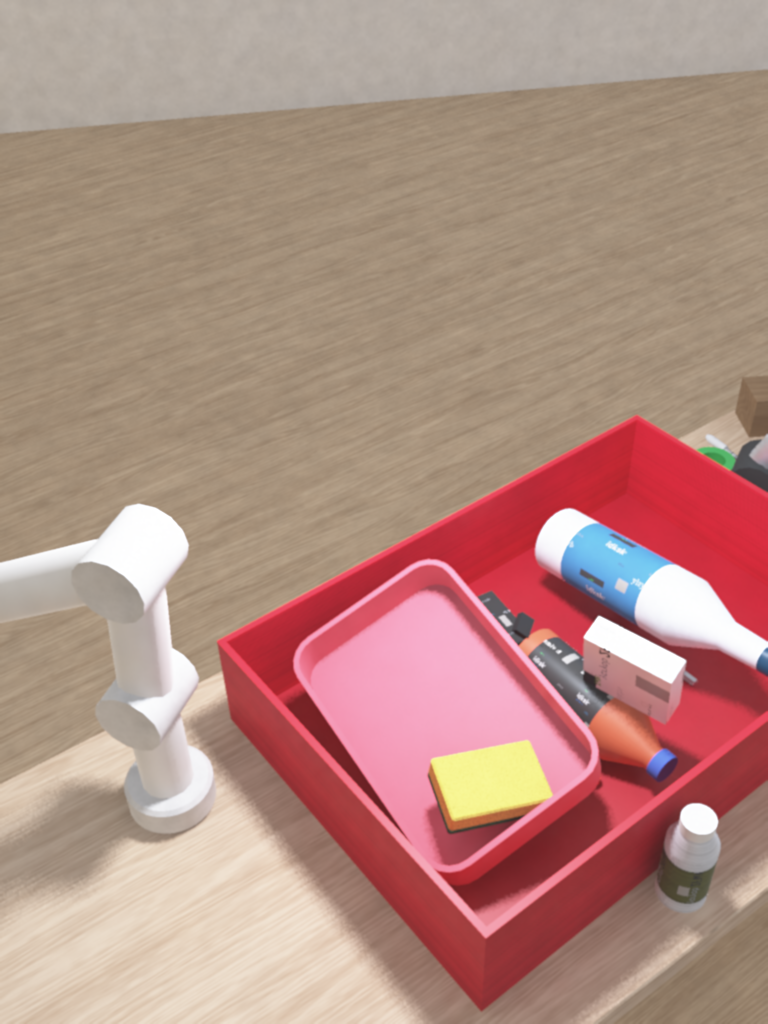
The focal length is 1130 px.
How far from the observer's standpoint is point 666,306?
311.1 cm

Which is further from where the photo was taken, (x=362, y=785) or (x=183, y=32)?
(x=183, y=32)

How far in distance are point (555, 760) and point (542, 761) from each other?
1.2cm

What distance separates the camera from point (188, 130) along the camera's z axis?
416.5 centimetres

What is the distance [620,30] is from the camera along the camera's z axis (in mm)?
4295

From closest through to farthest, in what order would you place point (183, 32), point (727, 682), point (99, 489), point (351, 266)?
point (727, 682)
point (99, 489)
point (351, 266)
point (183, 32)

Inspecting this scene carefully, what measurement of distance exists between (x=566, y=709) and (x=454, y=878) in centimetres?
18.4

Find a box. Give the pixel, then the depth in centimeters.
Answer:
[633, 670], 104.6 centimeters

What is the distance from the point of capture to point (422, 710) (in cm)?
112.5

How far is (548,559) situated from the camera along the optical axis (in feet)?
4.141

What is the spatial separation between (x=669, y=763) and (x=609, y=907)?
149mm

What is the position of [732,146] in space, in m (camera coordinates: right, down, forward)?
(1.212, -1.272, 3.920)

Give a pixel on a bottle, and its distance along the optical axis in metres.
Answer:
(599, 708), 1.103 metres

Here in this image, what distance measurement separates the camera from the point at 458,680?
1134 mm

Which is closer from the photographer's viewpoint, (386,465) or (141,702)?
(141,702)

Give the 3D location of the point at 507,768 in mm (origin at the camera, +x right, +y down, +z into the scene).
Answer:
(113, 236, 1035)

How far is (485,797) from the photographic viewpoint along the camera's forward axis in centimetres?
101.1

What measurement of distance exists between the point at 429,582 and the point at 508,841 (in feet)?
0.967

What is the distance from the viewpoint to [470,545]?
1.291 meters
